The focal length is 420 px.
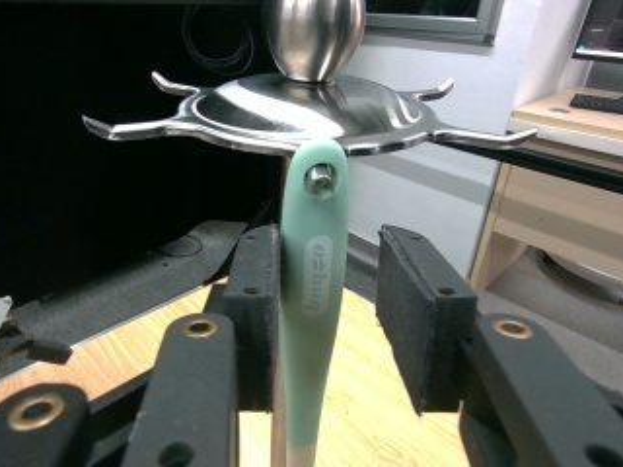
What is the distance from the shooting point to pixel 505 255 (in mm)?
1773

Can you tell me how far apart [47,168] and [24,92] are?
23.5cm

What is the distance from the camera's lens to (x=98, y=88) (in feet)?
4.264

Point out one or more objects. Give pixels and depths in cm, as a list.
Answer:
- rack [310,104]: 12.7 cm
- green utensil [312,322]: 11.7 cm

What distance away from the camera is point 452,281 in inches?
3.10

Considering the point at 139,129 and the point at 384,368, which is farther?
the point at 384,368

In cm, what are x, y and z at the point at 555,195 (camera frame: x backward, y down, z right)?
(-132.4, -11.7, 74.8)

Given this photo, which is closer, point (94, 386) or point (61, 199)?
point (94, 386)

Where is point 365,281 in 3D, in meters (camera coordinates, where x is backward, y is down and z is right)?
(-1.813, 0.203, 0.225)

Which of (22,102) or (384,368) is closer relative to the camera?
(384,368)

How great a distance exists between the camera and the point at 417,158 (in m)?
1.571

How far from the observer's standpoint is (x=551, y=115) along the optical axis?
124.7cm

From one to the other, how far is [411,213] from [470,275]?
0.318 m

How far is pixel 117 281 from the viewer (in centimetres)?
163.6

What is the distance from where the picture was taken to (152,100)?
4.750 feet

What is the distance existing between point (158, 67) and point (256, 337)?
1548 millimetres

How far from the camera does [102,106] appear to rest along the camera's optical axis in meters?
1.331

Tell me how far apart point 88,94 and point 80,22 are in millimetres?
204
